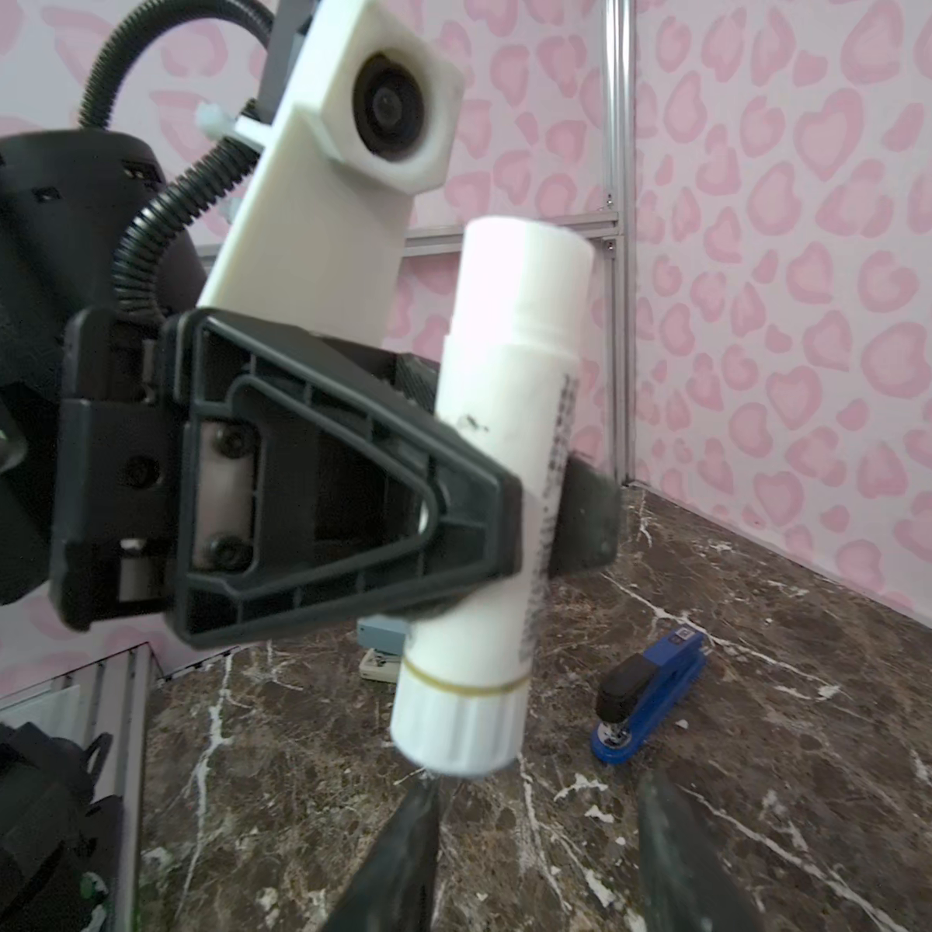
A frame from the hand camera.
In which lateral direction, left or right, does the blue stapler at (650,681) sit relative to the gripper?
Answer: I'm going with right.
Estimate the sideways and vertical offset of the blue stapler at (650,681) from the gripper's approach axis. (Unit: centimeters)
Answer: The in-plane displacement from the gripper axis to the blue stapler at (650,681) amounts to 10 centimeters right and 27 centimeters down.
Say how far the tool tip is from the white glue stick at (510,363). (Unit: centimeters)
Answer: The fingertips are 7 centimeters from the white glue stick at (510,363).
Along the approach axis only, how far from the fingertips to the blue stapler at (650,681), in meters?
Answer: Around 0.26 meters to go.
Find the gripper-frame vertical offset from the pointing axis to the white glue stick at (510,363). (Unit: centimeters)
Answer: In the gripper's own frame, the vertical correction needed to align with the white glue stick at (510,363) is 6 centimeters up.
